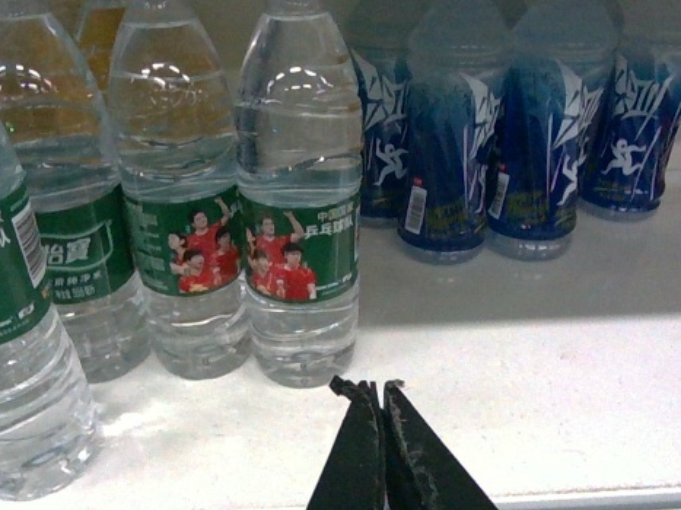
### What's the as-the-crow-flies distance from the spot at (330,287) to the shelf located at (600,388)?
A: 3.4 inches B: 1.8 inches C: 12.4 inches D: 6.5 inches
D

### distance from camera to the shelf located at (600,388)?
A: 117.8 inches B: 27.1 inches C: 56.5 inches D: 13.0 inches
D

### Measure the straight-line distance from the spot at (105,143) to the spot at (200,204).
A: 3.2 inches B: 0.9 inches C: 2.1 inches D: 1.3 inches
C

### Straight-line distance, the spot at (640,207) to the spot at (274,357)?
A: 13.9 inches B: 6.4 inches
A

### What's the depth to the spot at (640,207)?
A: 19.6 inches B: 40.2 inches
A

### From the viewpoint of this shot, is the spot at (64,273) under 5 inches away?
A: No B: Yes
A

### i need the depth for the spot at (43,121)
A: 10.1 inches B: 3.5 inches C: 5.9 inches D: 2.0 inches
A

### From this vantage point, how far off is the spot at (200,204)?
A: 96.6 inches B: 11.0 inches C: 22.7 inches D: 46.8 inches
B

